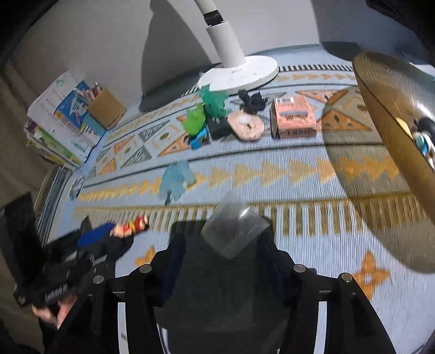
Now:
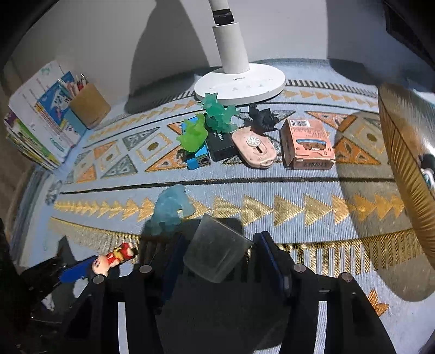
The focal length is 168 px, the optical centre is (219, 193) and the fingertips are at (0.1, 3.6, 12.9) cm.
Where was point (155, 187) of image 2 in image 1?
[165, 167]
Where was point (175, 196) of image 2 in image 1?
[179, 171]
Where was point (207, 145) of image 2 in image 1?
[208, 128]
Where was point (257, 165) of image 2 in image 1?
[247, 138]
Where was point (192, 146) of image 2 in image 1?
[193, 130]
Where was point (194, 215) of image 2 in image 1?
[195, 184]
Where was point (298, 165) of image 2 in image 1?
[283, 135]
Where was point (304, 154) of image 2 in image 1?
[286, 124]
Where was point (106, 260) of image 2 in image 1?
[122, 229]
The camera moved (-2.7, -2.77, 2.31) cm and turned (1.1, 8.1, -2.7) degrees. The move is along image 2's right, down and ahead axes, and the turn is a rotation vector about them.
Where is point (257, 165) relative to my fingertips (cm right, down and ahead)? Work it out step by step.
In image 1: (247, 138)
Lens distortion: small
Corrected for the turn = (247, 138) rotated by (-1.1, -8.1, 2.7) degrees = (225, 143)
Disparity in x = 225 − 257 = -32 px
Pixels from centre = 225 − 219 = 6 px
Depth = (focal length × move right − pixels from centre × move ahead) / disparity = (168 × (-2.7) − 6 × 2.31) / (-32) = (-453.6 − 13.86) / (-32) = -467.46 / (-32) = 14.6 cm
Right of the camera = (x − centre x) × depth / focal length = (257 − 219) × 14.6 / 168 = 3.3 cm
Down from the camera = (y − centre y) × depth / focal length = (165 − 193) × 14.6 / 168 = -2.4 cm
Offset = (right, down, depth) − fingertips = (3.3, -2.4, 14.6) − (0.1, 3.6, 12.9) = (3.2, -6.0, 1.7) cm
Would closing now pinch that exact spot? no
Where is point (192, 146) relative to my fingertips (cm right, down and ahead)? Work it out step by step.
In image 1: (193, 130)
Lens distortion: small
Corrected for the turn = (193, 130) rotated by (-1.1, -8.1, 2.7) degrees = (171, 130)
Disparity in x = 171 − 192 = -21 px
Pixels from centre = 171 − 219 = -48 px
Depth = (focal length × move right − pixels from centre × move ahead) / disparity = (168 × (-2.7) − (-48) × 2.31) / (-21) = (-453.6 − (-110.88)) / (-21) = -342.72 / (-21) = 16.3 cm
Right of the camera ≈ -2.7 cm
Down from the camera ≈ -4.7 cm
Offset = (right, down, depth) − fingertips = (-2.7, -4.7, 16.3) − (0.1, 3.6, 12.9) = (-2.8, -8.3, 3.4) cm
Would closing now pinch that exact spot? no
